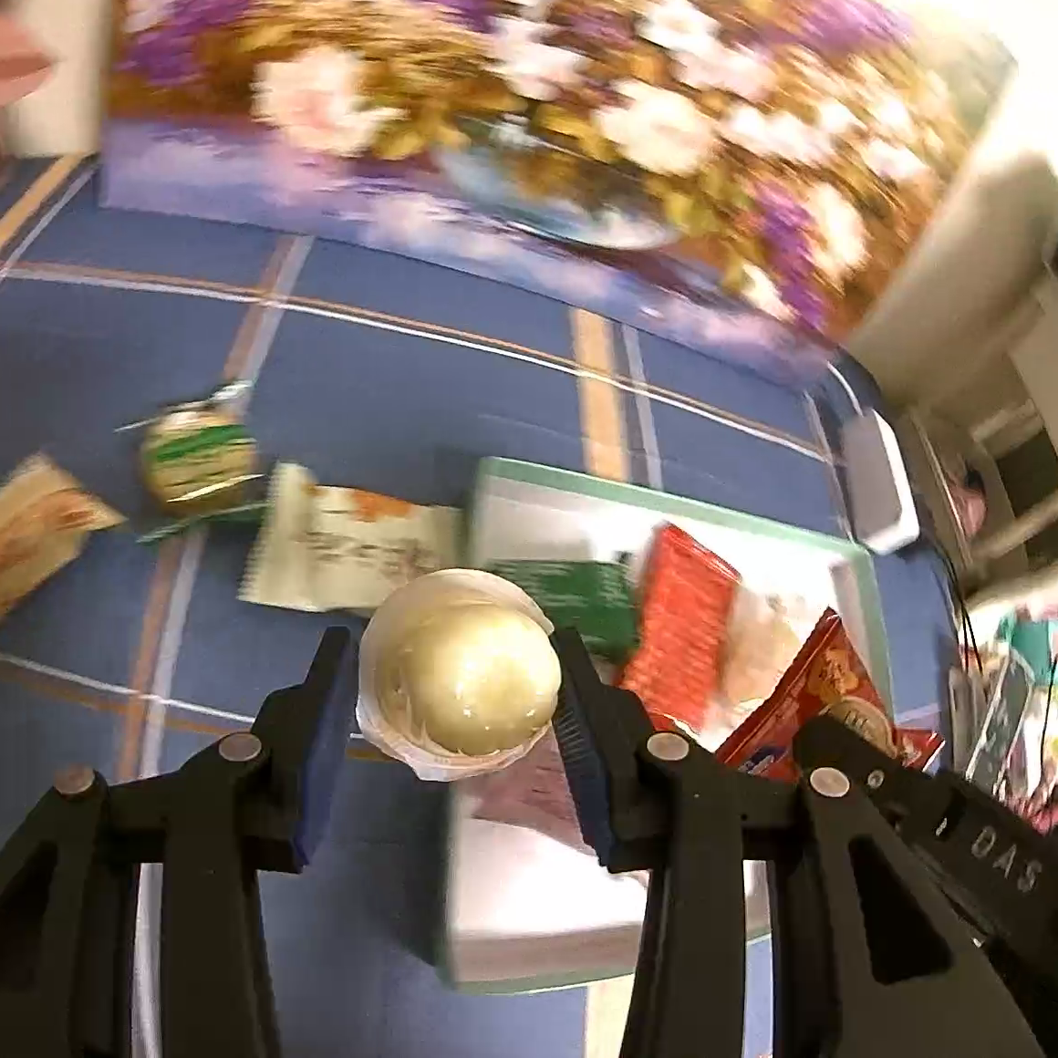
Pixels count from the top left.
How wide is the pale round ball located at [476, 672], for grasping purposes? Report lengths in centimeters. 3 cm.
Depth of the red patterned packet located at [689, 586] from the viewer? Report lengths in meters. 0.28 m.
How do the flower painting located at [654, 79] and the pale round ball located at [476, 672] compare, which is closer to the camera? The pale round ball.
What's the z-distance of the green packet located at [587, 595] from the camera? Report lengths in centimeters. 24 cm.
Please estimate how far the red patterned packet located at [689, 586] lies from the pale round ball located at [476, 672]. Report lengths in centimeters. 22 cm.
